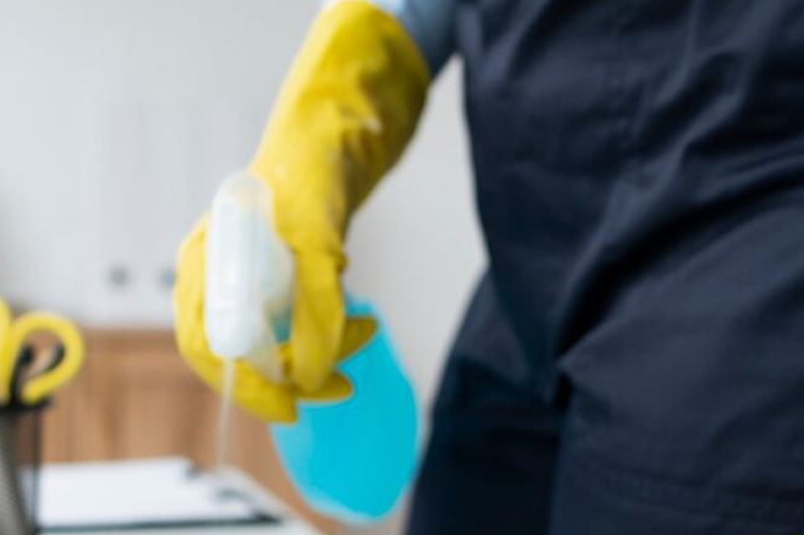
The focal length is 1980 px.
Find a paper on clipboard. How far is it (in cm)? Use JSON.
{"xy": [139, 496], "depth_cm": 132.4}
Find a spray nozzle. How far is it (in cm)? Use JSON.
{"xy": [246, 276], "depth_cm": 90.4}
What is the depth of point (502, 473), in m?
1.060
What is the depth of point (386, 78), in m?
1.078
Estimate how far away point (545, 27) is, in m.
0.945
